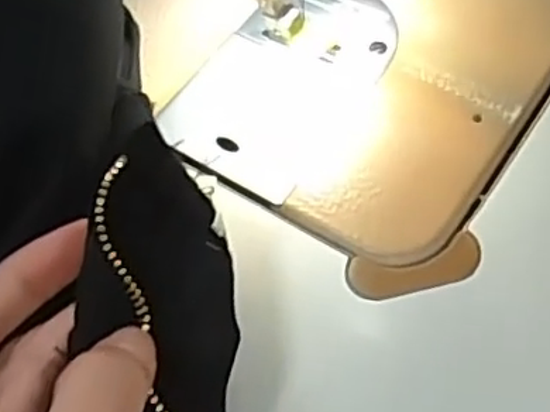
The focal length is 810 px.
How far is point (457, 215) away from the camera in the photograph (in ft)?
0.85

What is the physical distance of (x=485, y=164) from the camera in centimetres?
26.6

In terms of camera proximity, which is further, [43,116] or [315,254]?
[315,254]

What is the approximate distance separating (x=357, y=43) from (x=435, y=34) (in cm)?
3.0

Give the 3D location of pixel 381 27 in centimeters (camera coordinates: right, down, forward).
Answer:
(4.1, -6.9, 30.5)

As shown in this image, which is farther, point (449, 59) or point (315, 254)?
point (449, 59)

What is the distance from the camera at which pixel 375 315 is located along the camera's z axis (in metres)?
0.25

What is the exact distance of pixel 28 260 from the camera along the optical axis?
223mm

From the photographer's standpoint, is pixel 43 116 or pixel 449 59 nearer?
pixel 43 116

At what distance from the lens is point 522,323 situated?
239 millimetres

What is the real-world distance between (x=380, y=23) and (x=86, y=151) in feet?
0.43

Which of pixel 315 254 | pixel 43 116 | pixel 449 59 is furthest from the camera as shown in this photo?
pixel 449 59

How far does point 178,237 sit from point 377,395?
0.07m

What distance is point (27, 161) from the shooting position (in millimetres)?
228

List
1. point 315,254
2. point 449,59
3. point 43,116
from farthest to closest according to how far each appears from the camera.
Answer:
1. point 449,59
2. point 315,254
3. point 43,116

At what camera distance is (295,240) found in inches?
10.50

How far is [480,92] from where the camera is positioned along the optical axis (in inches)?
11.08

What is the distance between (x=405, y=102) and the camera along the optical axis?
0.28 metres

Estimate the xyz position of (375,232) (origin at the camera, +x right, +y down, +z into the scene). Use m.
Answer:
(0.033, 0.008, 0.262)

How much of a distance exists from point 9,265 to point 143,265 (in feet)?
0.11

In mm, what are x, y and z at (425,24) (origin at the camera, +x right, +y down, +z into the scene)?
(58, -70, 304)

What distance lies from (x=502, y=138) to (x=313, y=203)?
0.224 ft
